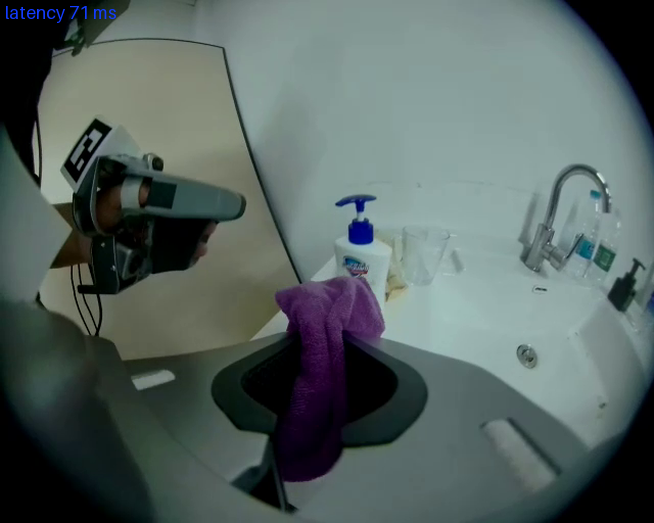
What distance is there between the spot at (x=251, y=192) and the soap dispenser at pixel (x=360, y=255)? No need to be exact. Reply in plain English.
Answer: The straight-line distance between the spot at (x=251, y=192) and the soap dispenser at pixel (x=360, y=255) is 53 centimetres.
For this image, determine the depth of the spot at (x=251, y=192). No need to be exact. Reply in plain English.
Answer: The range from the camera to the spot at (x=251, y=192) is 52 centimetres.
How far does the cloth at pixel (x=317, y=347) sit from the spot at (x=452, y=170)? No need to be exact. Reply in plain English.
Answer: Taking depth into account, the spot at (x=452, y=170) and the cloth at pixel (x=317, y=347) are 44 centimetres apart.
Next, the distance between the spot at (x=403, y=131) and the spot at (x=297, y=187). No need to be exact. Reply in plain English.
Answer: The actual distance between the spot at (x=403, y=131) and the spot at (x=297, y=187) is close to 36 centimetres.
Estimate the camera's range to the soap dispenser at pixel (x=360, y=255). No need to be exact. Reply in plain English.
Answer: The distance between the lens and the soap dispenser at pixel (x=360, y=255) is 18 centimetres.
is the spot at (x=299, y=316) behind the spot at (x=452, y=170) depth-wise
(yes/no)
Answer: no
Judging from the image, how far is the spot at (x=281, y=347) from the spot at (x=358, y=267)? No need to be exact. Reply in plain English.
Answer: Measured in 3D, the distance from the spot at (x=281, y=347) to the spot at (x=358, y=267) is 13 centimetres.
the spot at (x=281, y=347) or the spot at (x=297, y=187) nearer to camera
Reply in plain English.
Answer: Between the spot at (x=281, y=347) and the spot at (x=297, y=187), the one closer to the camera is the spot at (x=281, y=347).
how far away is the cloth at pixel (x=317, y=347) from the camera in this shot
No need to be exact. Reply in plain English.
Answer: By my estimate, the cloth at pixel (x=317, y=347) is 9 centimetres from the camera.
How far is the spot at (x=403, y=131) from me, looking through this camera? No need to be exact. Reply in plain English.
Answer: Relative to the camera, the spot at (x=403, y=131) sits at a depth of 29 centimetres.
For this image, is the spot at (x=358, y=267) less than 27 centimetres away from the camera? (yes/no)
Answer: yes
